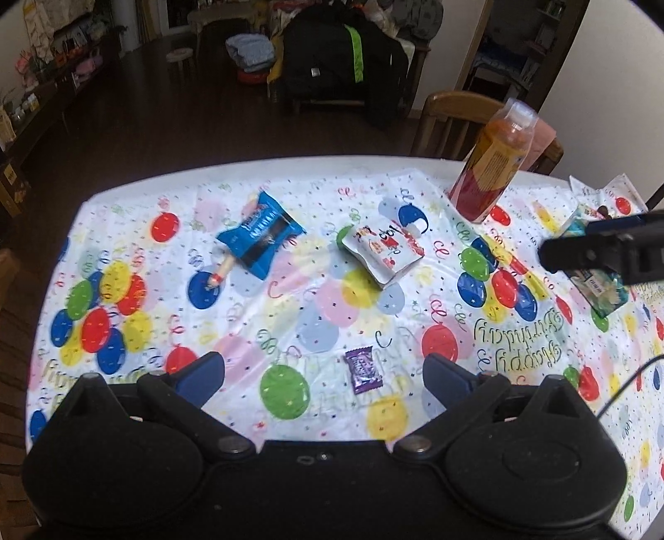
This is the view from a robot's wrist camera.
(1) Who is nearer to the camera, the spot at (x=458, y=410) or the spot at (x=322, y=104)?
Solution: The spot at (x=458, y=410)
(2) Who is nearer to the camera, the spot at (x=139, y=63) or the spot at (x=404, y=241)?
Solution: The spot at (x=404, y=241)
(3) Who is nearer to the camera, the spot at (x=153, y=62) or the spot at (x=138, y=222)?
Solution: The spot at (x=138, y=222)
